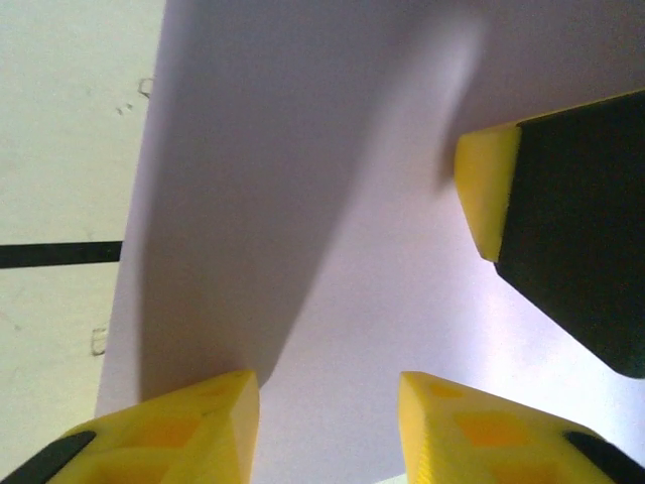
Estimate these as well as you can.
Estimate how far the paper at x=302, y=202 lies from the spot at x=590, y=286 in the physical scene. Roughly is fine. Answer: That's roughly 6 cm.
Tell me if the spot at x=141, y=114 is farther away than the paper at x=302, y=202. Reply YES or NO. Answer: NO
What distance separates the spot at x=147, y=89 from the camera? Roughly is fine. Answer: Its depth is about 7 cm.
